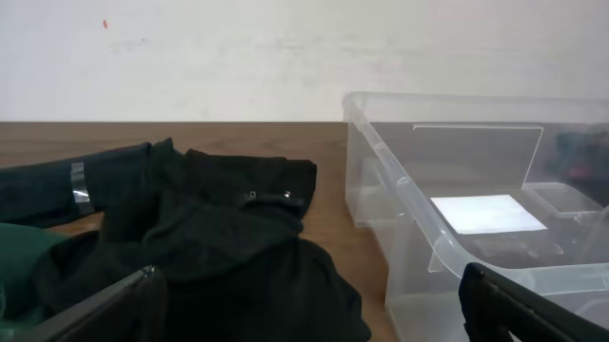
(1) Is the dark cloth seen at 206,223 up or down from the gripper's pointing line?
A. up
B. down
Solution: B
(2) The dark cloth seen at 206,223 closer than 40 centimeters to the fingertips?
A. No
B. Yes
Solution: B
